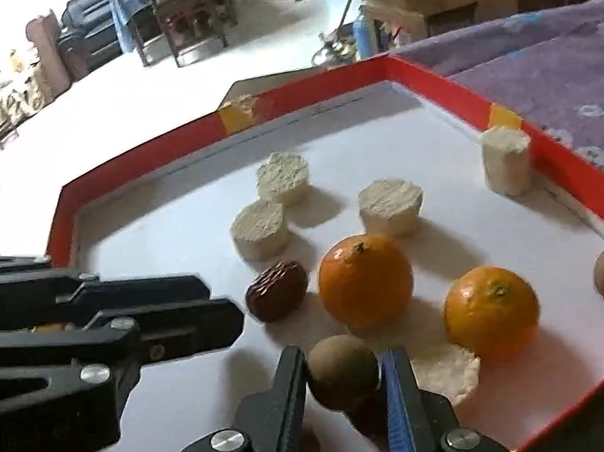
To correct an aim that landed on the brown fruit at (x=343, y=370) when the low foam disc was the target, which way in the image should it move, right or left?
Right

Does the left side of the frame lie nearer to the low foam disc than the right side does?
No

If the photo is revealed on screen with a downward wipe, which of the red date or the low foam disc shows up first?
The red date

